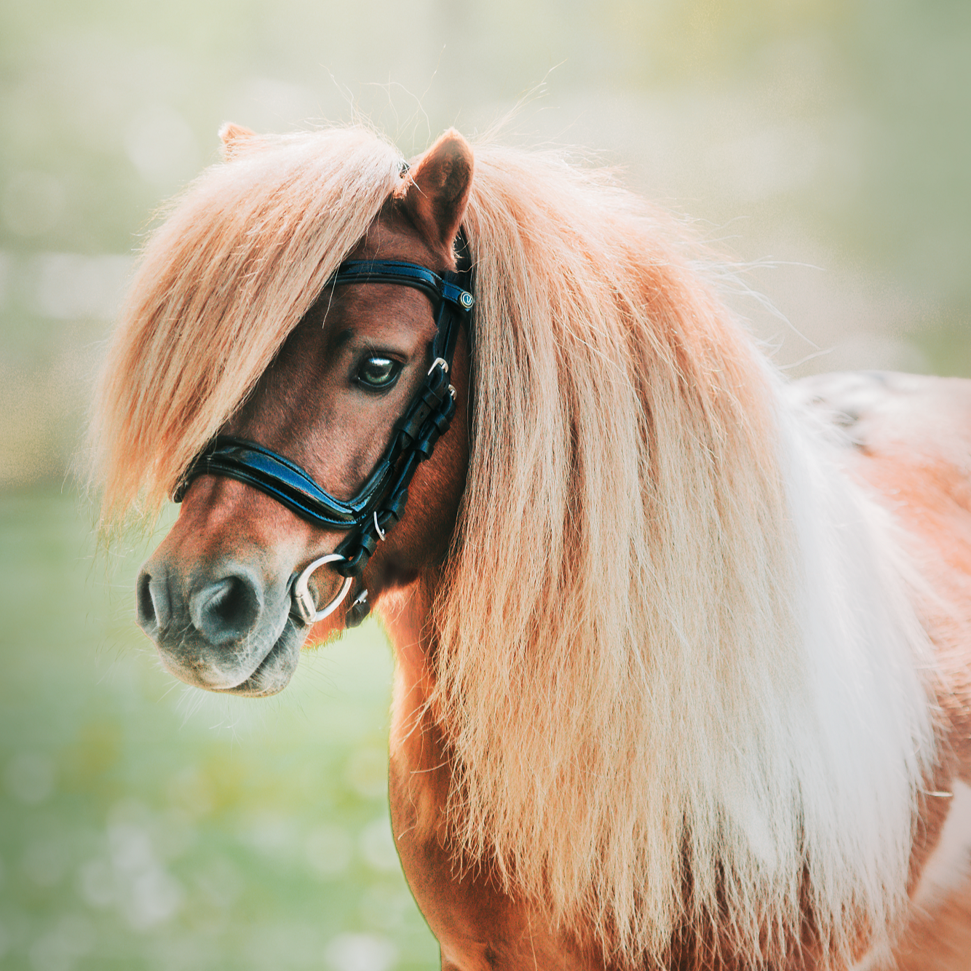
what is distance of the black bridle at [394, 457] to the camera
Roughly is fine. 0.65 m
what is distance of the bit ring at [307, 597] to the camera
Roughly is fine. 0.63 m
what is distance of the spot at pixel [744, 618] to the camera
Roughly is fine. 0.67 m
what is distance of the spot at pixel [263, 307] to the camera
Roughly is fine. 0.63 m
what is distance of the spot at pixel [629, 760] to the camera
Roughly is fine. 0.66 m
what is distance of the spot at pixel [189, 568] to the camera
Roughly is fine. 0.59 m
